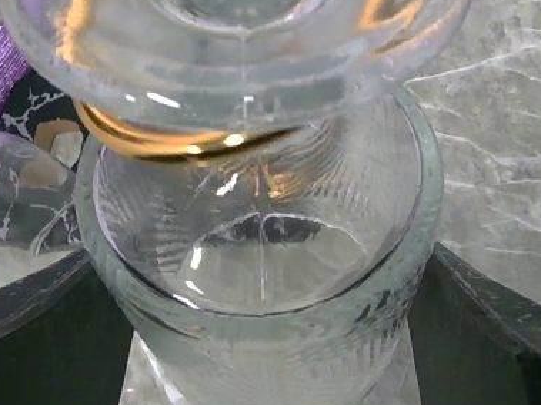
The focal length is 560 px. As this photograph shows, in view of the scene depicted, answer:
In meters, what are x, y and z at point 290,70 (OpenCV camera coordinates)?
(0.003, -0.019, 0.080)

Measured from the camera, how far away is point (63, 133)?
16.57 inches

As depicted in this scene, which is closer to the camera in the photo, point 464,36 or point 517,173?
point 517,173

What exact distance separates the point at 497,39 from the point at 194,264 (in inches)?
12.26

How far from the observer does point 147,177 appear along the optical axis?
11.2cm

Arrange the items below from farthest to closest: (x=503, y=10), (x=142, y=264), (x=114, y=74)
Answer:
(x=503, y=10) > (x=142, y=264) > (x=114, y=74)

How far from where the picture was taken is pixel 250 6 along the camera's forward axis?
0.09 meters

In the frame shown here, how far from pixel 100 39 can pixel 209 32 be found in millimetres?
16

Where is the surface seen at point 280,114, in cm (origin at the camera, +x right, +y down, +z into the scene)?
(0.2, -1.3, 8.1)

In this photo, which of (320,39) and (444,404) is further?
(444,404)

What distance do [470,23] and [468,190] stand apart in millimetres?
119

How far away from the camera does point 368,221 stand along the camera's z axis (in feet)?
0.36

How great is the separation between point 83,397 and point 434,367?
72mm

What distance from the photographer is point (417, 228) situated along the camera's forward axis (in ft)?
0.36

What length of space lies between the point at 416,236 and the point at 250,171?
3.5 centimetres

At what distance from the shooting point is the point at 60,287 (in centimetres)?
10.3

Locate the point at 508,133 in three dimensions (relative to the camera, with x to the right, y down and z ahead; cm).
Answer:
(14.2, -4.1, 32.4)

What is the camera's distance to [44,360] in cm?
9.4

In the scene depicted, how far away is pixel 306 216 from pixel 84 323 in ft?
0.15

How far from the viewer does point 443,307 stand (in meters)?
0.11

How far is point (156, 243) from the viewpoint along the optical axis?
0.11 meters

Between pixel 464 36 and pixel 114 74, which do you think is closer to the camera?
pixel 114 74

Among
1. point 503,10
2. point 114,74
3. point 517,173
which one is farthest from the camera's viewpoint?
point 503,10
